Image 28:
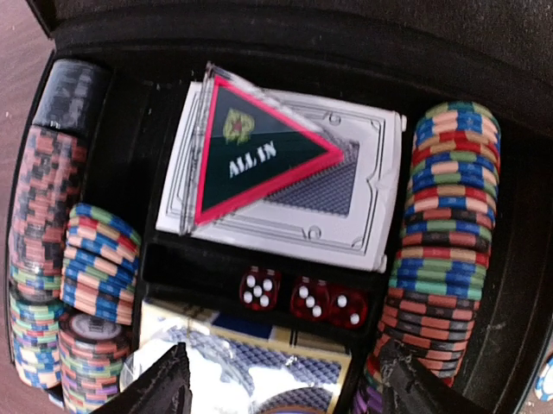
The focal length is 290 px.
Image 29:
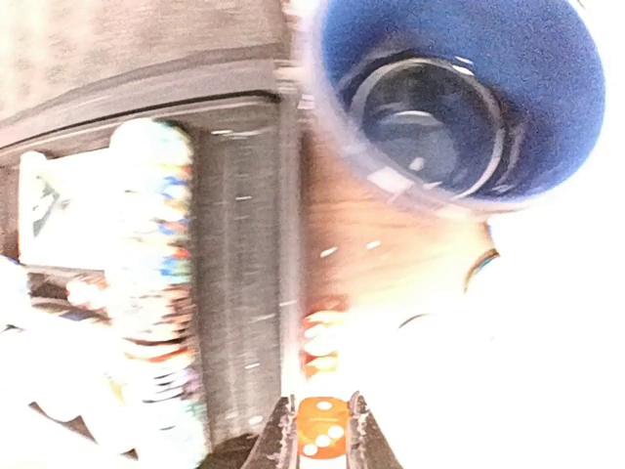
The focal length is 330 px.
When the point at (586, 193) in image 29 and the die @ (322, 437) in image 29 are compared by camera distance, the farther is the point at (586, 193) in image 29.
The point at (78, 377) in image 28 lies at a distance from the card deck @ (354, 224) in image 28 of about 0.14 meters.
